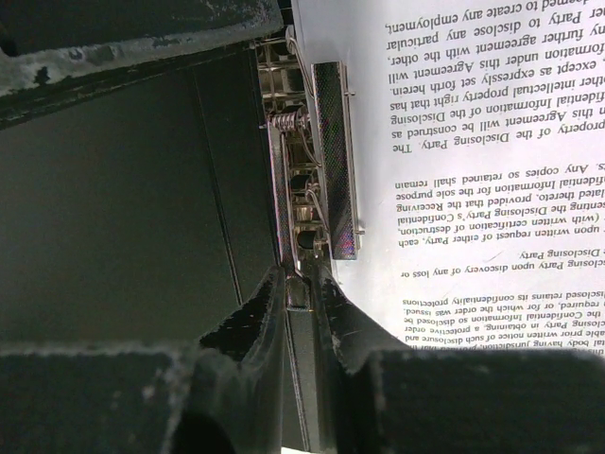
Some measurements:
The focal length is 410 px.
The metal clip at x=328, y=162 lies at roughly 14 cm from the camera.
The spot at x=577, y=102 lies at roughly 12 cm from the camera.
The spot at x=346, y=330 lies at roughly 9 cm from the camera.
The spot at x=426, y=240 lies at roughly 14 cm from the camera.
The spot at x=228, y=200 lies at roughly 15 cm from the camera.
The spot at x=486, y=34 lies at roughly 11 cm from the camera.
